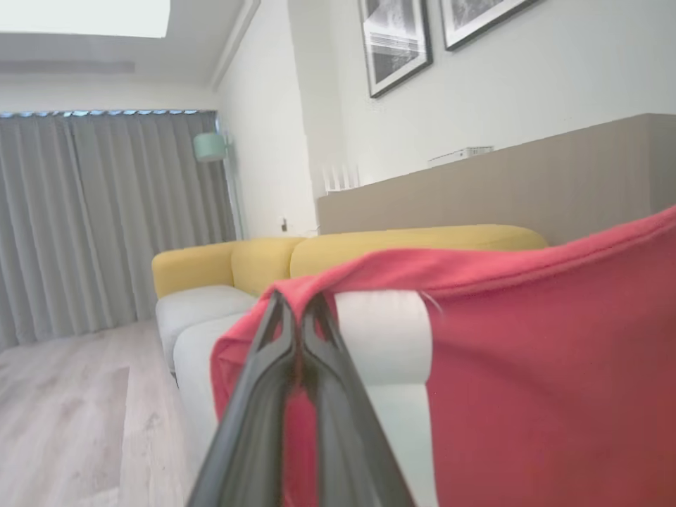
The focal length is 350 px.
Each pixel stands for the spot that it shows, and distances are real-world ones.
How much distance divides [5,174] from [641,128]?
401.9cm

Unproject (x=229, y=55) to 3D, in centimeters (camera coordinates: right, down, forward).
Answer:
(-92.1, -168.7, 288.4)

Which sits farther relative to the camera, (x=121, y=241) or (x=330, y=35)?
(x=121, y=241)

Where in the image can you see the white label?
[384, 339]

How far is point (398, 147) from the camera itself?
1815mm

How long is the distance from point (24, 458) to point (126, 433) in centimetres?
38.4

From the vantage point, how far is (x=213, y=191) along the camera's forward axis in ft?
11.851

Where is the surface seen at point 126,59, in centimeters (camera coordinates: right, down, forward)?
(-184.2, -170.7, 284.0)

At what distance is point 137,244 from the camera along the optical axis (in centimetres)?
320.0

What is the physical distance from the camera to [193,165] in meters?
3.503

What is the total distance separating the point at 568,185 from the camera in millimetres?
910

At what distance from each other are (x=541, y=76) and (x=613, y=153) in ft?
1.762

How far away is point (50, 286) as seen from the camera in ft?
9.178

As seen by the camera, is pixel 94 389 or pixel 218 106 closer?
pixel 94 389

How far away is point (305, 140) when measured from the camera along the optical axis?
6.697 feet

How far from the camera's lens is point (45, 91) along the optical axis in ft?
9.148

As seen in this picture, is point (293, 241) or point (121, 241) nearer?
point (293, 241)

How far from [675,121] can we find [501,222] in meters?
0.423
